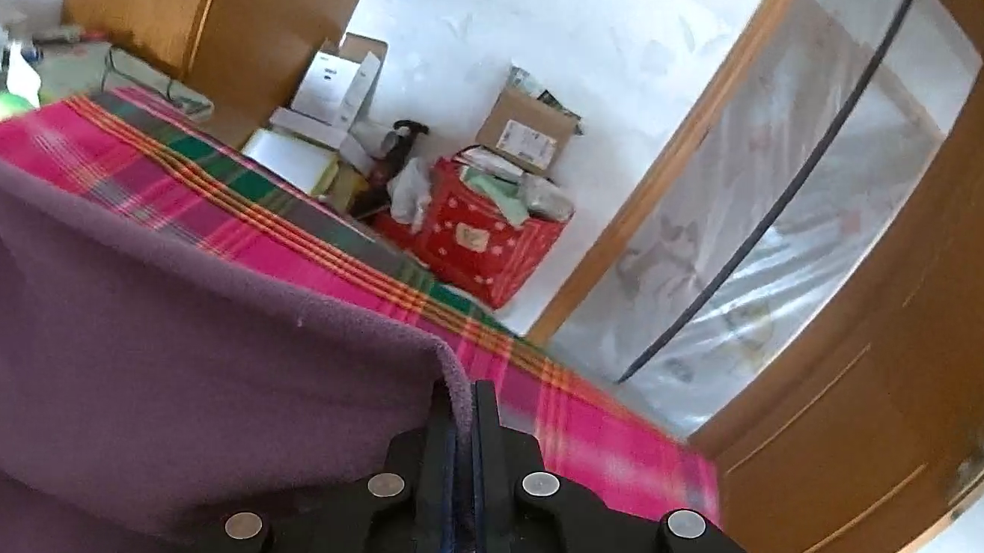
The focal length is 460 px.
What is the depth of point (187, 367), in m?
0.117
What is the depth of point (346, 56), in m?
1.147
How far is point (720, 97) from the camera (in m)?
0.950
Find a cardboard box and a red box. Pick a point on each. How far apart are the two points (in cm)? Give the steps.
Cardboard box: at (527, 131), depth ≈ 103.1 cm
Red box: at (469, 246), depth ≈ 103.2 cm
Offset across the image ≈ 30.1 cm
Depth offset = 103.2 - 103.1 = 0.1 cm
Distance = √(offset across the image² + depth offset²) = √(30.1² + 0.1²) = 30.1 cm
